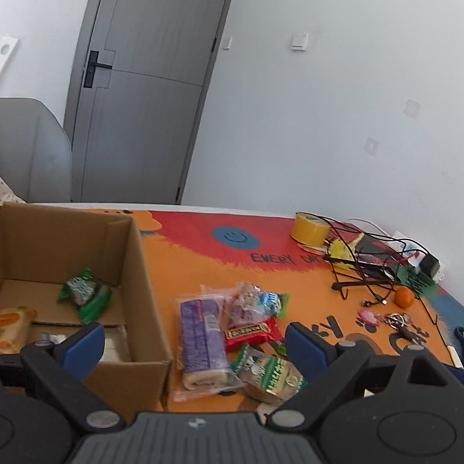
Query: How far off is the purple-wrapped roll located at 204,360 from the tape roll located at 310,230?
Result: 17.5 in
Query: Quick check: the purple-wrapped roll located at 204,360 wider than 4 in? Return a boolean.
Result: false
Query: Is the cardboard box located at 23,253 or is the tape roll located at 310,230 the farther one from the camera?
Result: the tape roll
